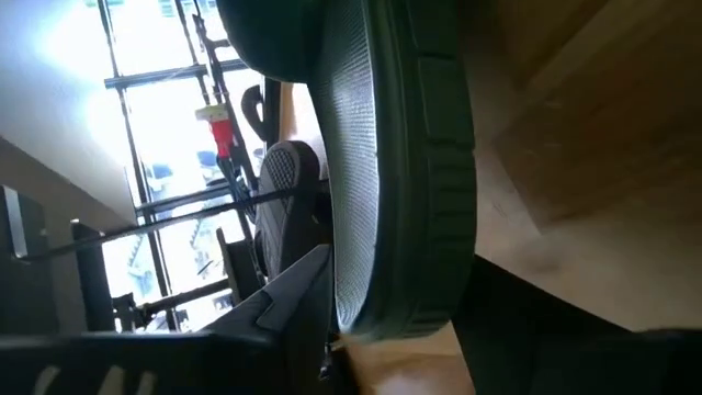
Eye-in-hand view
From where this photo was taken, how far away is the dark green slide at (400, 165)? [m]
0.073 m
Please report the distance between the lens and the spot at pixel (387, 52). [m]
0.074 m
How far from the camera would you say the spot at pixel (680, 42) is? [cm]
7.7 cm
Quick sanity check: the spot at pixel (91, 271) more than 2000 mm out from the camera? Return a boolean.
true
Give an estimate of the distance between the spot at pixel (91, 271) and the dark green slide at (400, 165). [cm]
435.7 cm
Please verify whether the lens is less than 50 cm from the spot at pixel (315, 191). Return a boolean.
true
